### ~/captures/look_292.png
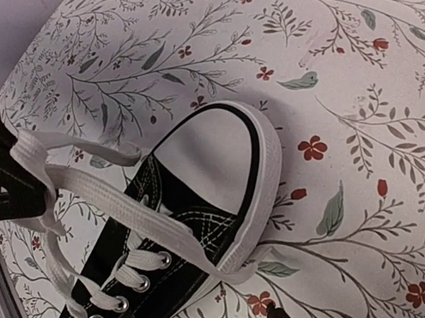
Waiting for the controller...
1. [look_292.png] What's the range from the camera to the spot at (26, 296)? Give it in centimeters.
~23.5 cm
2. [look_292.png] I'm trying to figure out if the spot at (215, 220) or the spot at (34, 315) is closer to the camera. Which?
the spot at (215, 220)
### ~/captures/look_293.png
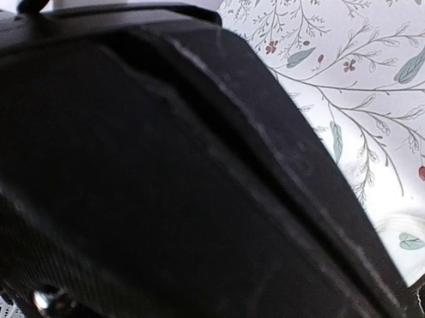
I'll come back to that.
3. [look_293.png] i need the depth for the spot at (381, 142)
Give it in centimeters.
~15.4 cm
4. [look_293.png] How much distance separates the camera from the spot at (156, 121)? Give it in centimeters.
~2.9 cm
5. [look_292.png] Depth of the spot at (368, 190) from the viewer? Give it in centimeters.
~14.7 cm
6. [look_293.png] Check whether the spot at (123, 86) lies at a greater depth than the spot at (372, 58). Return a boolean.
false
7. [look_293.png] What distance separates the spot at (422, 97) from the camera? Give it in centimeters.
~13.9 cm
